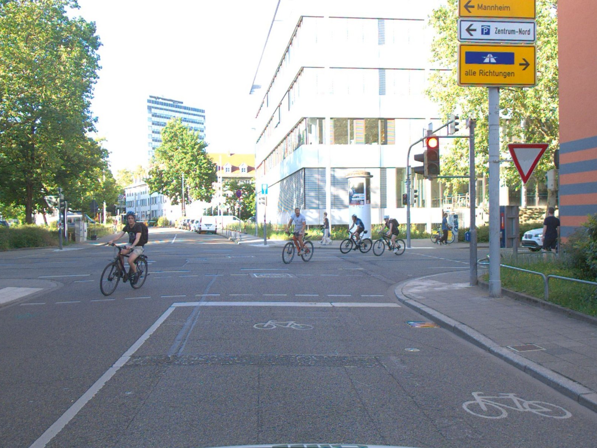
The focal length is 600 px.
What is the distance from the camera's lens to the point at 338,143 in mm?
52272

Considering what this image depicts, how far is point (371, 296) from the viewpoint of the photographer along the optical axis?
41.0 ft

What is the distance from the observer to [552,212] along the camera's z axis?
1887 centimetres

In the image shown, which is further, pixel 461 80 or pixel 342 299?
pixel 342 299

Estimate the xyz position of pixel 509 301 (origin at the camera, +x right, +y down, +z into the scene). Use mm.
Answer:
(3748, 1304, 10795)

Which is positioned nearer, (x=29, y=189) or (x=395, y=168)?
(x=29, y=189)

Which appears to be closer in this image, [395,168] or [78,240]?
[78,240]

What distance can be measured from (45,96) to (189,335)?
94.4ft

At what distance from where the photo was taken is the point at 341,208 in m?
47.5

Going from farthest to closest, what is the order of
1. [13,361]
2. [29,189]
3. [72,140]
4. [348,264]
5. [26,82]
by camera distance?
[29,189] > [72,140] > [26,82] > [348,264] > [13,361]

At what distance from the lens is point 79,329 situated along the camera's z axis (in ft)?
29.3

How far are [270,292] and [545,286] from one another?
5.46 metres

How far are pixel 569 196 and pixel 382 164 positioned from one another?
31032 millimetres

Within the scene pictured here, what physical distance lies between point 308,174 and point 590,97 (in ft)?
104

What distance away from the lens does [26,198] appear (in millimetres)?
44383

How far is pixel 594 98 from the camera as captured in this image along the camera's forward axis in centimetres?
1588

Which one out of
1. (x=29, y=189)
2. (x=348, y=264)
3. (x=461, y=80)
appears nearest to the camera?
(x=461, y=80)

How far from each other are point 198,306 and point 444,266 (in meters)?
10.8

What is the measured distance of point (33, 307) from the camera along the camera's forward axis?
11.7 m

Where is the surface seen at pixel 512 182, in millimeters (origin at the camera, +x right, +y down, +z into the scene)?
(14478, -2647, 40948)

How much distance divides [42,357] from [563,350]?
616cm

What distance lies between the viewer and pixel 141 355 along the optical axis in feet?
22.4

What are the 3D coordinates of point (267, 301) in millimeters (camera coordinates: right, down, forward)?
(-595, 1413, 11499)
